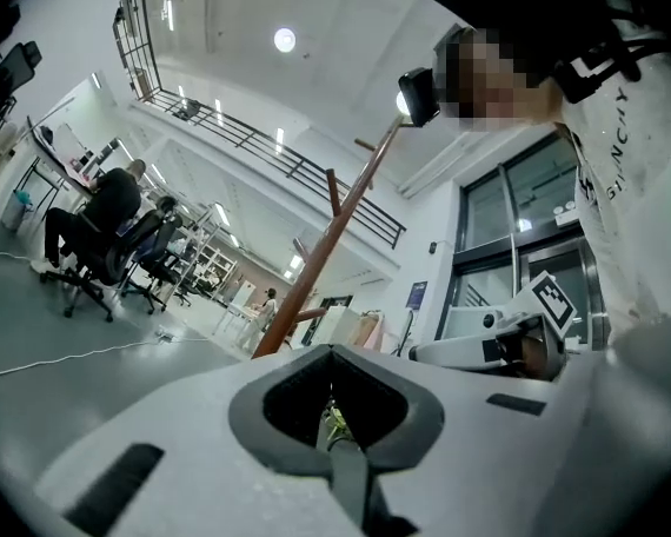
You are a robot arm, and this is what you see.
* **the rack pole at pixel (x=326, y=253) depth:** 1.1 ft
* **true distance the point at (x=211, y=167) to the rack pole at pixel (x=326, y=253):** 12.4 ft
* **depth at the point at (x=211, y=167):** 8.7 ft
* **the point at (x=200, y=272) camera distance:** 14.5 ft
* **the point at (x=232, y=185) depth value:** 9.9 ft
